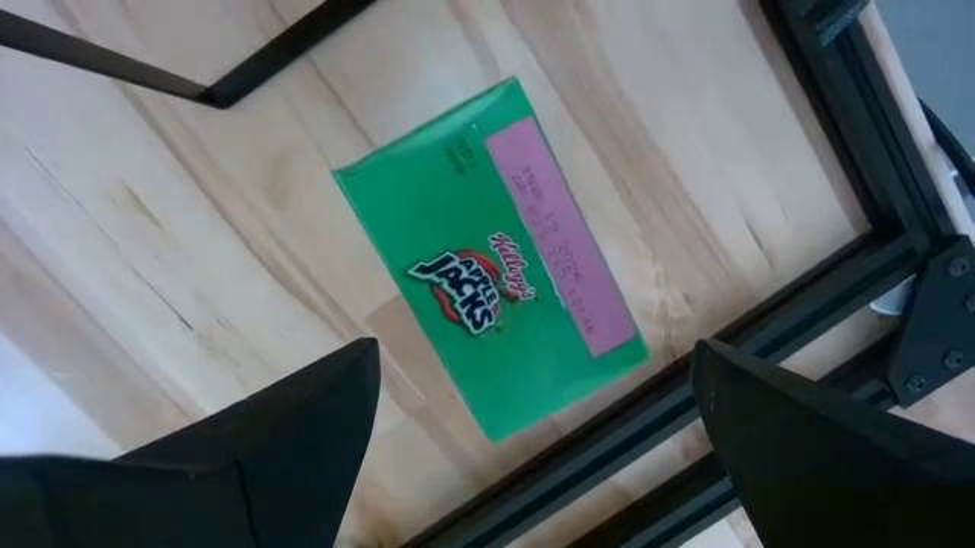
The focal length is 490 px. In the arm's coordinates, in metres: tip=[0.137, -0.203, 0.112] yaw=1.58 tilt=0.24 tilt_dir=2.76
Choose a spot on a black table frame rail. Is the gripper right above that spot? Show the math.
Black table frame rail: pixel (895, 373)
Going straight down, the gripper lands at: (536, 355)
Offset right in the picture ≈ 0.194 m
Offset up in the picture ≈ -0.042 m
Picture right, in the arm's axes = (cos(yaw), sin(yaw)) = (cos(1.58), sin(1.58)) = (-0.009, 1.000)
Picture up, in the arm's axes = (-sin(yaw), cos(yaw)) = (-1.000, -0.009)
Move = offset right * picture right + offset up * picture up = 0.194 * (-0.009, 1.000) + (-0.042) * (-1.000, -0.009) = (0.040, 0.194) m
Target = tip + move = (0.137, -0.203) + (0.040, 0.194) = (0.177, -0.009) m
Length of the move = sqrt(0.040^2 + 0.194^2) = 0.198 m
Lined up (within 0.02 m)? 0.198 >= 0.02, so no
